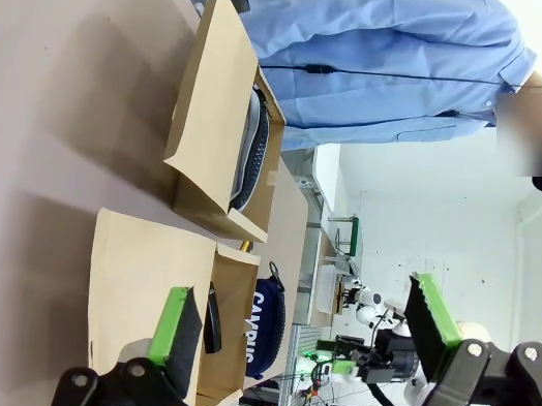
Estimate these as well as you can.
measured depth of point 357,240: 257.4 centimeters.
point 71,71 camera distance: 31.6 centimeters.
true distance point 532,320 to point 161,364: 322.2 centimeters.
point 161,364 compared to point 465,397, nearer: Point 465,397.
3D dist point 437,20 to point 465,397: 70.1 centimeters.
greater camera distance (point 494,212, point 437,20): Point 494,212.
